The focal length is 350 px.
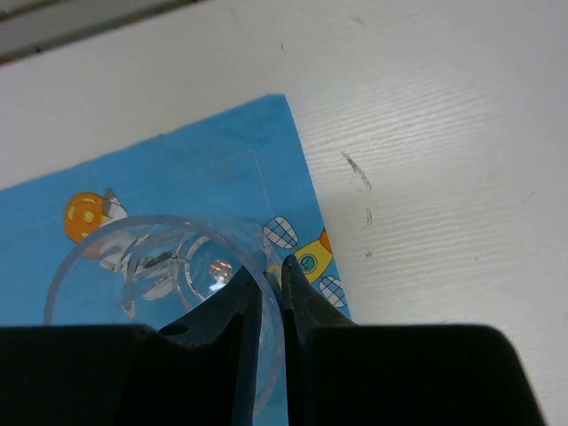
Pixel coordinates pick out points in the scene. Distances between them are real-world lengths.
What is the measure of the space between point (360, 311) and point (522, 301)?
0.097 m

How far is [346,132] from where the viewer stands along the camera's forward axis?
21.4 centimetres

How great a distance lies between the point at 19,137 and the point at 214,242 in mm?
155

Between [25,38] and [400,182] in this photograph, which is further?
[25,38]

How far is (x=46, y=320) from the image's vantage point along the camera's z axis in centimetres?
23.5

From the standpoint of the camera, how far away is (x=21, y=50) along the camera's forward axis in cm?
23.7

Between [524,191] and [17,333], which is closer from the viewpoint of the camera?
[17,333]

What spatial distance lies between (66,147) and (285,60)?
15.7 centimetres

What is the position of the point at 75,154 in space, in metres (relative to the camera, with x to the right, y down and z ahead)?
(-0.141, -0.041, 0.233)

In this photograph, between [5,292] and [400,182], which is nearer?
[400,182]

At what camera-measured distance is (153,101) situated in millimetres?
226

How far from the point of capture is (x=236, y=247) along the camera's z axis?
212 mm

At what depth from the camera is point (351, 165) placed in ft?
0.705

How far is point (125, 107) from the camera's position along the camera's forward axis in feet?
0.748

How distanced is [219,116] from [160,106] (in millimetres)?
41

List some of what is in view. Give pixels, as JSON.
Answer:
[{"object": "clear round glass", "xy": [134, 267]}]

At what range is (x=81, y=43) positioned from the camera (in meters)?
0.229

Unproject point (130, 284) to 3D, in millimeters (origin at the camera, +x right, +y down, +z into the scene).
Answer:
(-101, 45, 227)
